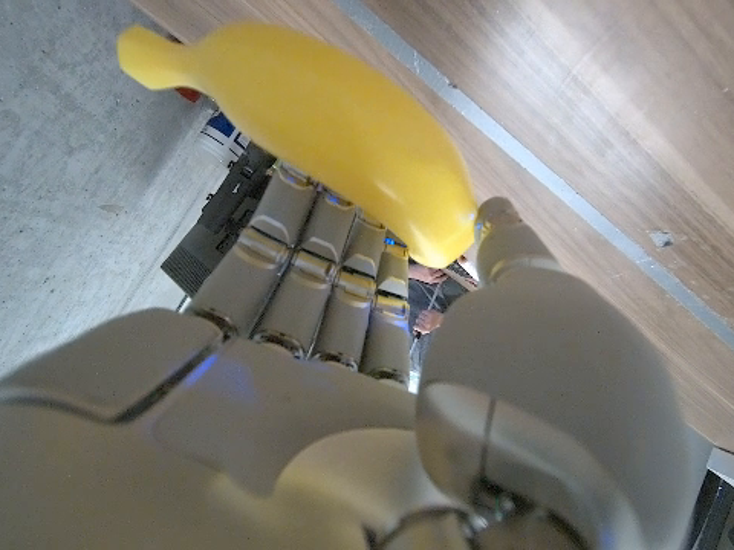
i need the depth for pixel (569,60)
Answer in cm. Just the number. 17.1
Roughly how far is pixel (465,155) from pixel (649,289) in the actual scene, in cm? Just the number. 21.4
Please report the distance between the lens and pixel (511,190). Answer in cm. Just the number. 29.7
